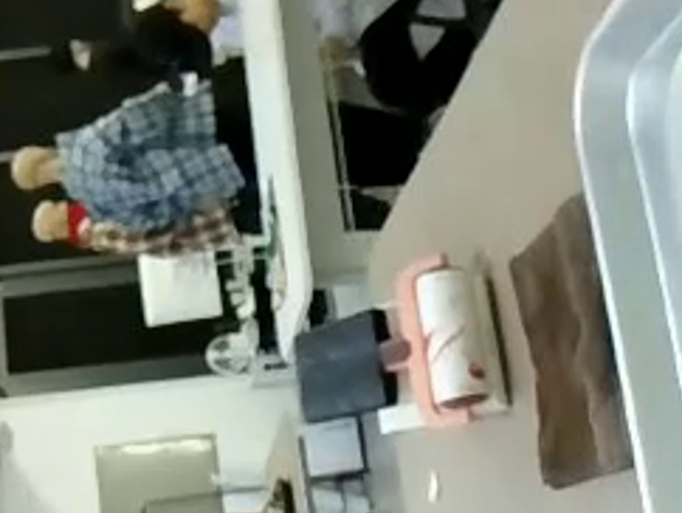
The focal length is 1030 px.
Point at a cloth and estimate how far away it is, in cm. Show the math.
Pixel: (553, 274)
Endpoints: (549, 225), (589, 478)
Size in the image = √((589 − 549)² + (478 − 225)²) = 256 px
Physical size ≈ 16.4 cm
Distance = focal length × physical size ÷ size in the image = 1030 × 16.4 ÷ 256 = 66.0 cm
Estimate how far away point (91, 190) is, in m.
4.134
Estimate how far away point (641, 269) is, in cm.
53.1
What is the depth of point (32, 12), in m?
6.319
